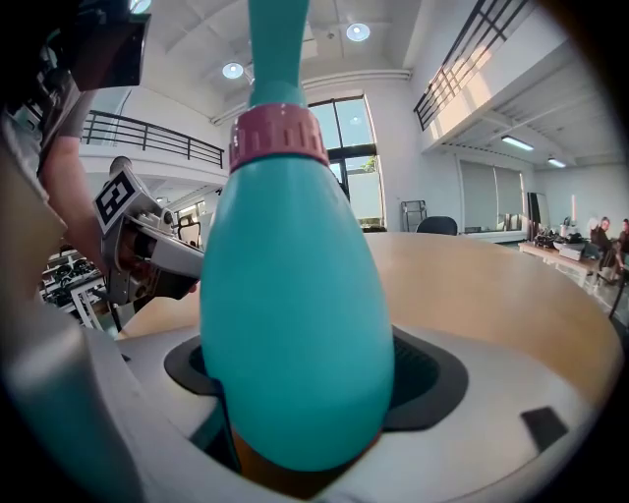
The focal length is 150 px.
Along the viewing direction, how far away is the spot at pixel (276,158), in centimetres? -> 12.5
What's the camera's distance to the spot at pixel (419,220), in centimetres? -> 315.9
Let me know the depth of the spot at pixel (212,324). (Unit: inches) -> 4.7
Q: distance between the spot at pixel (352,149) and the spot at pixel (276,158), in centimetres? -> 428.4
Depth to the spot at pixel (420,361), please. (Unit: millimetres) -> 123
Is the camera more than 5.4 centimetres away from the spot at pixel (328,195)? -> Yes
